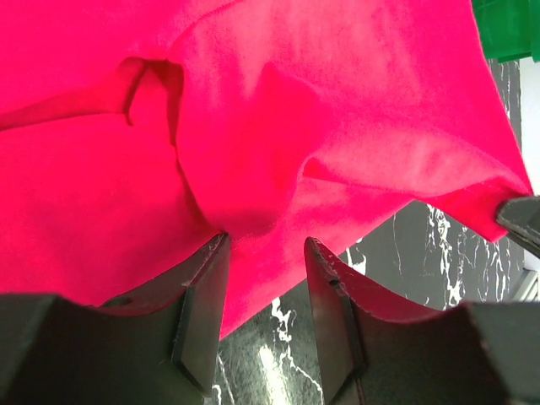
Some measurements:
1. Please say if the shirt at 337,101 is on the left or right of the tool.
right
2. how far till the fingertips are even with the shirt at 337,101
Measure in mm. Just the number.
51
